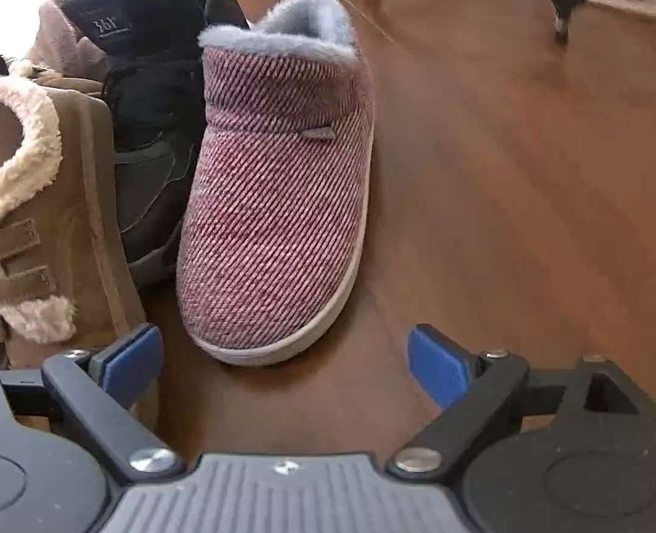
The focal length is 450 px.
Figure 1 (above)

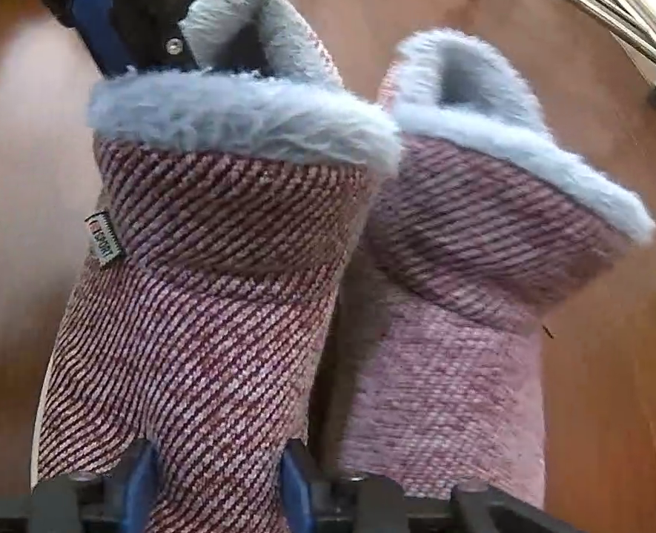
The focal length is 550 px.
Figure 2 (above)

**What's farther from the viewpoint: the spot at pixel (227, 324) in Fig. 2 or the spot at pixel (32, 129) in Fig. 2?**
Out of the spot at pixel (227, 324) in Fig. 2 and the spot at pixel (32, 129) in Fig. 2, the one further from the camera is the spot at pixel (32, 129) in Fig. 2.

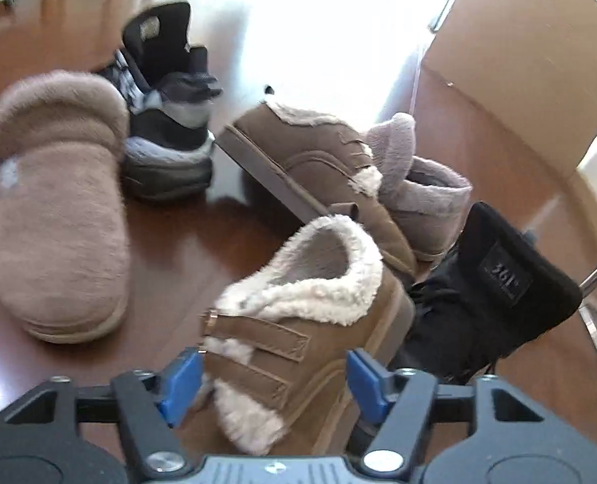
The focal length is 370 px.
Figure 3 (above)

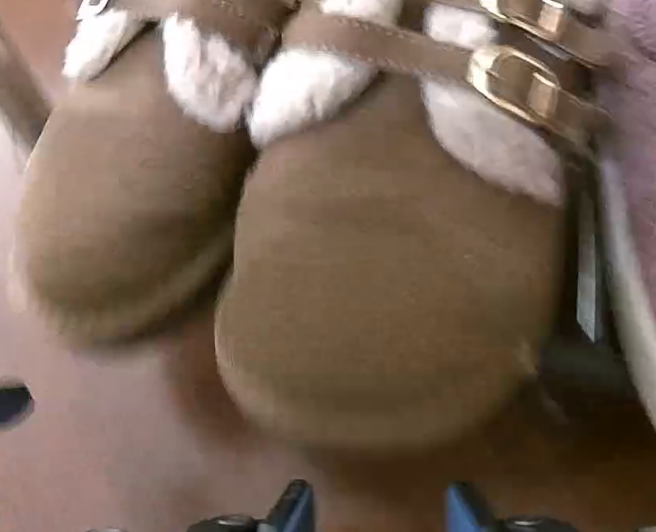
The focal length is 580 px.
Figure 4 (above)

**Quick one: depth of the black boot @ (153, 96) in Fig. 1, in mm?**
Relative to the camera, the black boot @ (153, 96) in Fig. 1 sits at a depth of 282 mm.

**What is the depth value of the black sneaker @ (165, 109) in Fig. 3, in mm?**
Looking through the camera, the black sneaker @ (165, 109) in Fig. 3 is about 304 mm away.

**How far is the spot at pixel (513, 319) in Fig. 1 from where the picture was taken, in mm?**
The spot at pixel (513, 319) in Fig. 1 lies at roughly 233 mm from the camera.

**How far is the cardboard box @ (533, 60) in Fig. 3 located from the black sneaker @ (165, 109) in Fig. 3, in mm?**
The straight-line distance between the cardboard box @ (533, 60) in Fig. 3 and the black sneaker @ (165, 109) in Fig. 3 is 1438 mm.

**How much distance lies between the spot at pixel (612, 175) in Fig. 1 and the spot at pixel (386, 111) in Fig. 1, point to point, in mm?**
The spot at pixel (386, 111) in Fig. 1 lies at a distance from the spot at pixel (612, 175) in Fig. 1 of about 183 mm.

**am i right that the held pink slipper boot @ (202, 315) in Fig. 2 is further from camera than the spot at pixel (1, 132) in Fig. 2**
No

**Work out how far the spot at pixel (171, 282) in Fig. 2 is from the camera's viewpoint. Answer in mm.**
In camera coordinates, the spot at pixel (171, 282) in Fig. 2 has a depth of 124 mm.

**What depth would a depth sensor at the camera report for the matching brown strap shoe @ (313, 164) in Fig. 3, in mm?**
The picture puts the matching brown strap shoe @ (313, 164) in Fig. 3 at a depth of 315 mm.

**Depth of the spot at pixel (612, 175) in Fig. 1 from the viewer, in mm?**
The distance from the camera to the spot at pixel (612, 175) in Fig. 1 is 270 mm.

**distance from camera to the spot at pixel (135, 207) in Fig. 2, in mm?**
The camera's distance to the spot at pixel (135, 207) in Fig. 2 comes out to 125 mm.

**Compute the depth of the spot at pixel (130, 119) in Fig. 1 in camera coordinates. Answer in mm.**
The spot at pixel (130, 119) in Fig. 1 is at a depth of 283 mm.

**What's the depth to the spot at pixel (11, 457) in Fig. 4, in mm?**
Seen from the camera, the spot at pixel (11, 457) in Fig. 4 lies at a depth of 330 mm.

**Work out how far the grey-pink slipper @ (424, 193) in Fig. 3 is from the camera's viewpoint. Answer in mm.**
In camera coordinates, the grey-pink slipper @ (424, 193) in Fig. 3 has a depth of 379 mm.

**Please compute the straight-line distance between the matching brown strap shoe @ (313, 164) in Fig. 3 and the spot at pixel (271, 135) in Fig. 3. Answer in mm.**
A straight line from the matching brown strap shoe @ (313, 164) in Fig. 3 to the spot at pixel (271, 135) in Fig. 3 would be 49 mm long.

